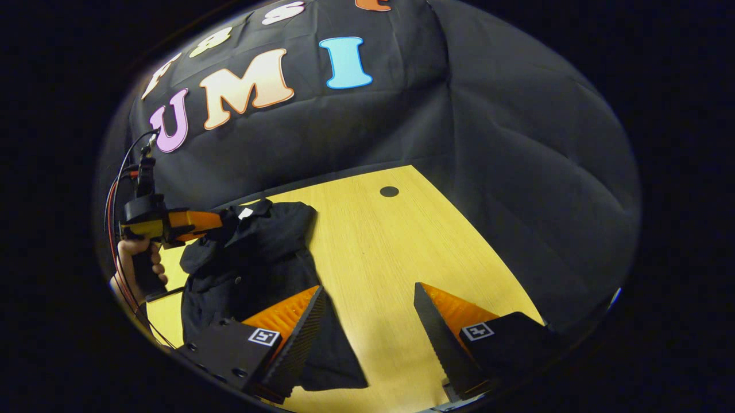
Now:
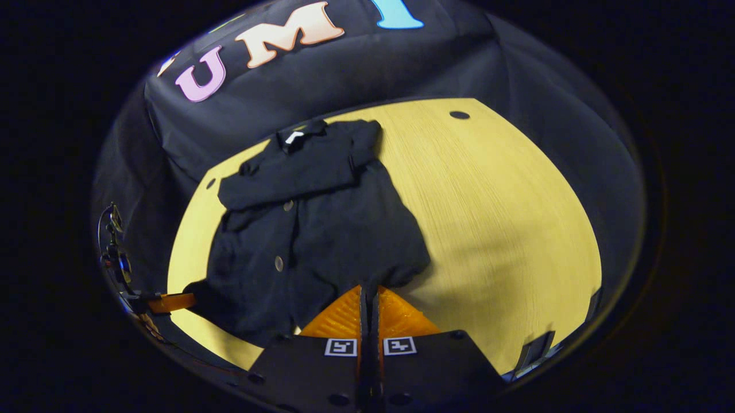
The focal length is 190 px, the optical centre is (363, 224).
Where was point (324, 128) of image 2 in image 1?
[268, 209]
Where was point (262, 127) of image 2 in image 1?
[221, 192]
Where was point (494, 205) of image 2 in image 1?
[400, 286]
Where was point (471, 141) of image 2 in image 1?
[392, 222]
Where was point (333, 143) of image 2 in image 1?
[273, 227]
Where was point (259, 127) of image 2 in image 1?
[218, 192]
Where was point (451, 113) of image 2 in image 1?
[382, 190]
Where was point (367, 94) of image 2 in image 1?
[312, 168]
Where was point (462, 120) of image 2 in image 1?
[389, 198]
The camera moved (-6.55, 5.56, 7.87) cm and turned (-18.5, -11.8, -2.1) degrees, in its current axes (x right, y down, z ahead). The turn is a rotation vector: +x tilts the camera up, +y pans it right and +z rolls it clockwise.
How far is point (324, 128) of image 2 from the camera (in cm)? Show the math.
Match in image 1: (268, 209)
Lens distortion: too large to triangulate
Depth by eye ≈ 42.8 cm
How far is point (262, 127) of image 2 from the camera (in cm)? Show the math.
Match in image 1: (221, 192)
Lens distortion: too large to triangulate
Depth by eye ≈ 60.4 cm
